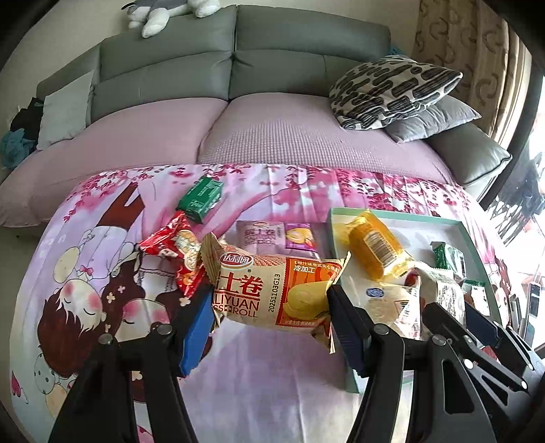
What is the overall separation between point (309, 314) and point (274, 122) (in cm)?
50.6

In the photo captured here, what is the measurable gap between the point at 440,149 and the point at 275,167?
0.592 metres

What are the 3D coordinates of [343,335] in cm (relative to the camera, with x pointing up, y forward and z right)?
(-5.3, 8.5, 3.3)

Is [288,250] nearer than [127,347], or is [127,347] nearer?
[127,347]

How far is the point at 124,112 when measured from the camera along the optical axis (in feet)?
2.179

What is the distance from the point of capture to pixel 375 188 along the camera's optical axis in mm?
370

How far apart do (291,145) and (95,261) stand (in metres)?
0.430

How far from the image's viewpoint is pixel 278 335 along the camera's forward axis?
19.5 cm

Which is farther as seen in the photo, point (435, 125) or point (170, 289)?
point (435, 125)

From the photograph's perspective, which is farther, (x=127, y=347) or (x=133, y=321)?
(x=133, y=321)

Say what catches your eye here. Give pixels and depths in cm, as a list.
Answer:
- beige roll pack (275, 293): 10.5 cm

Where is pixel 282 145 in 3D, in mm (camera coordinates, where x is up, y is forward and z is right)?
(166, 444, 22)

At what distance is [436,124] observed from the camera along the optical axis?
1.502 feet

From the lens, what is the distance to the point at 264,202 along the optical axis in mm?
320

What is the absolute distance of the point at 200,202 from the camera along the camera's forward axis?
283 millimetres

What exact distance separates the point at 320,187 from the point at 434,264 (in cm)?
23.2

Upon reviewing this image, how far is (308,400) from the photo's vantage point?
0.486ft

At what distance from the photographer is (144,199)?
0.305m
